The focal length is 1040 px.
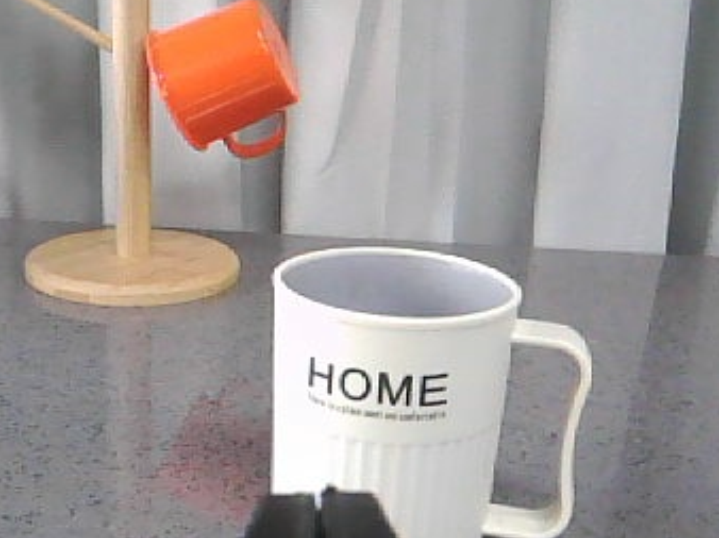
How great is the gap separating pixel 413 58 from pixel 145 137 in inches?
7.71

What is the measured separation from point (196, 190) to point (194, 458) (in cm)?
36.7

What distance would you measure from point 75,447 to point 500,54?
1.445 feet

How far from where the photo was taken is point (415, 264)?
0.388m

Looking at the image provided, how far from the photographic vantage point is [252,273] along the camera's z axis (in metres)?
0.672

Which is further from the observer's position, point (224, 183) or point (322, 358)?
point (224, 183)

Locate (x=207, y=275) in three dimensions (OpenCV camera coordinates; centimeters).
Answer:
(-9.2, 0.4, 63.2)

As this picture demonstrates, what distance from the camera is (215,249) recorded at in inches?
26.84

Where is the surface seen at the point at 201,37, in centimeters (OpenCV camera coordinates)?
(-9.0, -13.1, 59.7)

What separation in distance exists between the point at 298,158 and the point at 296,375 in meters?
0.439

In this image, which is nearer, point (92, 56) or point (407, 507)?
point (407, 507)

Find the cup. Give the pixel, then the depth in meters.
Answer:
(390, 409), 0.322 meters

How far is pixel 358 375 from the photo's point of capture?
321 millimetres

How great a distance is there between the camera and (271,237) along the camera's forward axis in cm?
76.1

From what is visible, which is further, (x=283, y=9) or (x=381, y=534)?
(x=283, y=9)

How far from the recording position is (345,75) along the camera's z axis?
2.370ft

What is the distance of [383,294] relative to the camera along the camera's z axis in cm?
39.1

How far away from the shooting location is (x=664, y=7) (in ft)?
2.317
